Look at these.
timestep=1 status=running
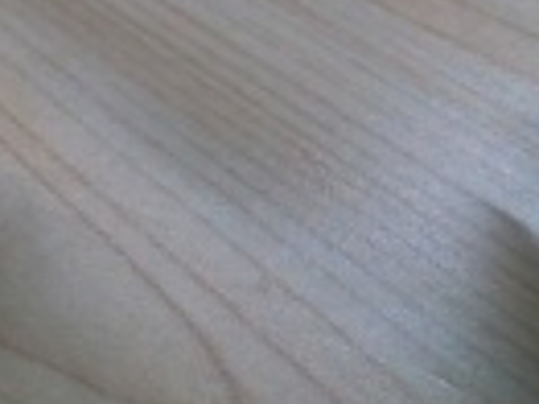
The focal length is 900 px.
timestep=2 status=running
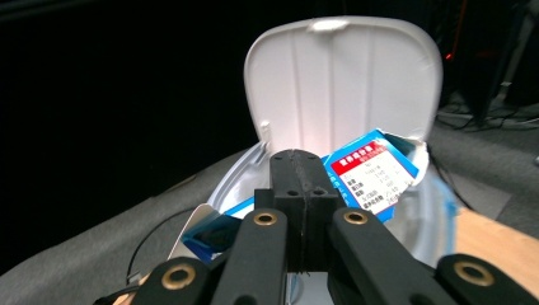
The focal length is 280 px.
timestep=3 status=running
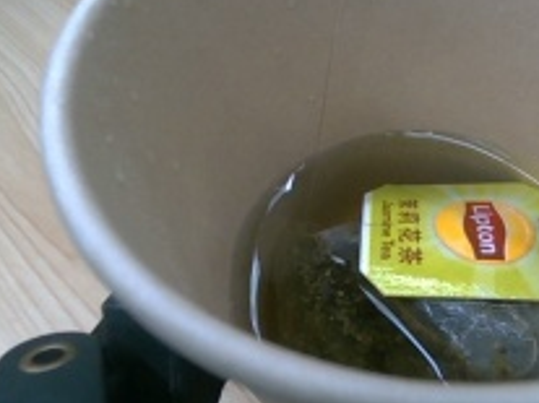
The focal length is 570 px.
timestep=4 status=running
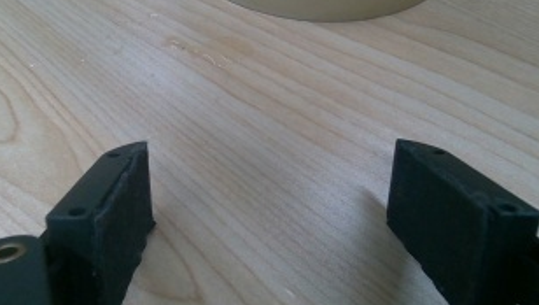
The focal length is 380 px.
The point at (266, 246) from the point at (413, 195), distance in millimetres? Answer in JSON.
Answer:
{"answer_mm": 40}
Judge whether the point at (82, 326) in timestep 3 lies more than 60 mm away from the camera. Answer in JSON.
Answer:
{"answer": true}
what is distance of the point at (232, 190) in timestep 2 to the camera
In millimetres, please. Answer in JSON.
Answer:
{"answer_mm": 275}
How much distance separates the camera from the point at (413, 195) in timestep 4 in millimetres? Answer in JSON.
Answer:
{"answer_mm": 84}
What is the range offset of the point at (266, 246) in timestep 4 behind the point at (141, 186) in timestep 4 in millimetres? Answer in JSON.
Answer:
{"answer_mm": 22}
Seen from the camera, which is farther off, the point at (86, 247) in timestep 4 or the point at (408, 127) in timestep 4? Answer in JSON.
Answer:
{"answer": "point at (408, 127) in timestep 4"}
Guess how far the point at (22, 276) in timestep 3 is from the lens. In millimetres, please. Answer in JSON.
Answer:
{"answer_mm": 162}
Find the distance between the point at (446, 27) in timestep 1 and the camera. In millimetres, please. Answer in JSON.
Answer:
{"answer_mm": 122}
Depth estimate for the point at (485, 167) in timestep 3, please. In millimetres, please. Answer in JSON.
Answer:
{"answer_mm": 89}
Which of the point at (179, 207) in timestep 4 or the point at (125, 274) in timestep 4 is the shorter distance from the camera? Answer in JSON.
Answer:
{"answer": "point at (125, 274) in timestep 4"}
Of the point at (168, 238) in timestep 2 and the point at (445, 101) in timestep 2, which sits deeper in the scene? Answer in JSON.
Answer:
{"answer": "point at (445, 101) in timestep 2"}
